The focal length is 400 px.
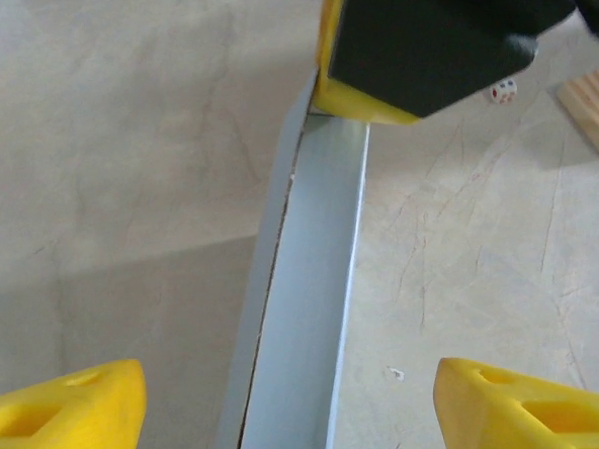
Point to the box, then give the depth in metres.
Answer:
(307,323), 0.122 metres

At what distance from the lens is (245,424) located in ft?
0.369

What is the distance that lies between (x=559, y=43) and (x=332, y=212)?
0.297m

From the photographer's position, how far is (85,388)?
0.073 m

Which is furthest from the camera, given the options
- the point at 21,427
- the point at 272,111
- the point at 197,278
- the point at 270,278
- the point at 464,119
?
the point at 272,111

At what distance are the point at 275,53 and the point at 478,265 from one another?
243 mm

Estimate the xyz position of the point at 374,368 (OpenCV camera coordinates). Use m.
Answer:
(0.046, 0.088, 0.243)

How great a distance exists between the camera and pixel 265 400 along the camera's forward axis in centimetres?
11.4

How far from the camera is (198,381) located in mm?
253

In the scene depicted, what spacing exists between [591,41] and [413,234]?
8.33 inches

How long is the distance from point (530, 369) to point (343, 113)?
19.5 cm

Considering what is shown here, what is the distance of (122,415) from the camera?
0.081 m

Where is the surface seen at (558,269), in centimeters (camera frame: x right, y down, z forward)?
(16.2, 2.8, 25.2)

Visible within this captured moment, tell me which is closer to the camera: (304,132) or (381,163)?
(304,132)

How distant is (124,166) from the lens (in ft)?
1.070

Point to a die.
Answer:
(504,89)

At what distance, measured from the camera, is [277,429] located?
0.375 feet

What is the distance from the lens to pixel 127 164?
1.073 feet

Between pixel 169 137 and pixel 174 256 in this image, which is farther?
pixel 169 137
